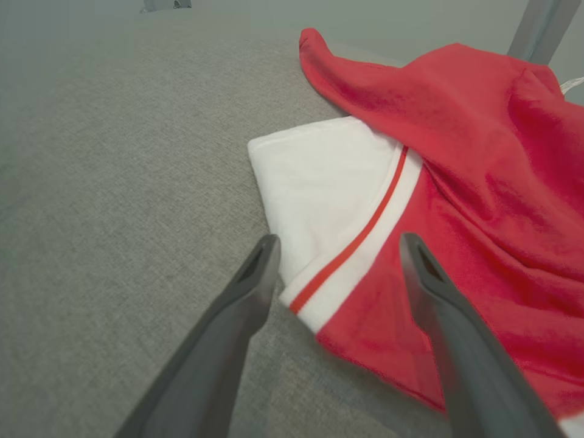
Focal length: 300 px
What distance is the garment located at x=517, y=183 from the camera at? Report lengths in centimeters. Answer: 13.6 cm
Distance of the spot at x=205, y=42 relative to the garment located at x=517, y=183? Report lengths in centimeters. Answer: 34.5 cm
Which of the spot at x=500, y=19 and the spot at x=205, y=42 is at the front, depth-wise? Answer: the spot at x=205, y=42
Find the depth of the spot at x=197, y=401. Report lengths in centimeters. Answer: 6.0 cm
